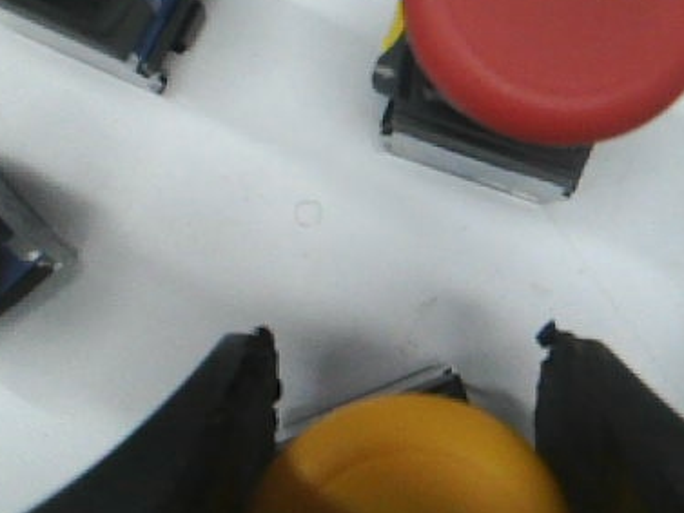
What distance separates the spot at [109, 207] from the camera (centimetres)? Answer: 17.7
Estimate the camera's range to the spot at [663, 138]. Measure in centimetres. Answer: 17.4
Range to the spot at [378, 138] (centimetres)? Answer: 17.6
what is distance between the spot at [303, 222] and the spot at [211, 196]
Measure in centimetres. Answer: 1.9
